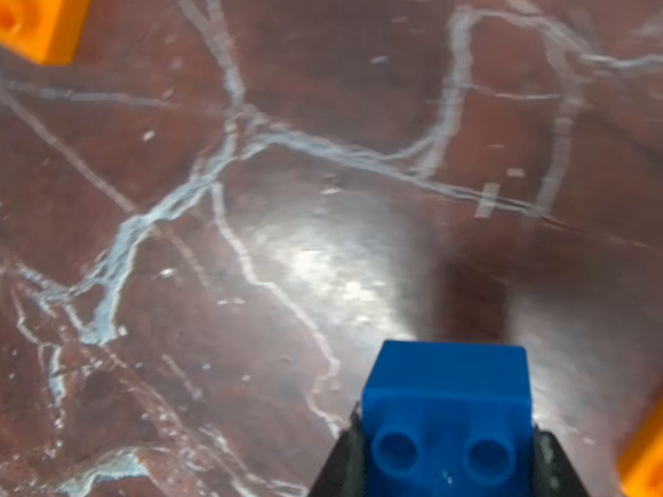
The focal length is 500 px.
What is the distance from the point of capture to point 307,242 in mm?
142

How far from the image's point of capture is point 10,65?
153 millimetres

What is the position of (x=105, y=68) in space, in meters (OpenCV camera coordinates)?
(-0.059, -0.046, 0.145)

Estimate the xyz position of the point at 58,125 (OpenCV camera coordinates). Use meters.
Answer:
(-0.073, -0.033, 0.154)

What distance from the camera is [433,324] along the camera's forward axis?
138mm

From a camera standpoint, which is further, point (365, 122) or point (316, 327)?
point (316, 327)

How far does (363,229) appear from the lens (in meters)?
0.136

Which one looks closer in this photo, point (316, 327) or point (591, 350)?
point (591, 350)

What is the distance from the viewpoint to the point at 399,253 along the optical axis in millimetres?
135

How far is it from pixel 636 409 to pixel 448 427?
6.9 centimetres

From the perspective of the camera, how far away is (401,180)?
0.423ft

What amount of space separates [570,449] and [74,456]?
0.150m

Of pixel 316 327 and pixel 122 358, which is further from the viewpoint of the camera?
pixel 122 358

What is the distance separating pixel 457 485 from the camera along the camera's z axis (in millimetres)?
94

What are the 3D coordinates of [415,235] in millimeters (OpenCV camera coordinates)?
(23, -3, 132)

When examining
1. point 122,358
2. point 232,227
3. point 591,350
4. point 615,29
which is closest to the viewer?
point 615,29

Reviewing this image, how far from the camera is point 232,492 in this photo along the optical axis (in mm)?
172

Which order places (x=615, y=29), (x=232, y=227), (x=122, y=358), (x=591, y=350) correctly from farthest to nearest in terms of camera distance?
1. (x=122, y=358)
2. (x=232, y=227)
3. (x=591, y=350)
4. (x=615, y=29)

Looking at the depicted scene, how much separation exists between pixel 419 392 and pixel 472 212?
0.049 meters

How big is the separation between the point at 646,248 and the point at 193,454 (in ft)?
0.468

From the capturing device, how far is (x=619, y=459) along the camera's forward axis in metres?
0.132

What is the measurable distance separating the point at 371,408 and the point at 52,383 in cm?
12.0

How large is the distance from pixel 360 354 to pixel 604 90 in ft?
0.307
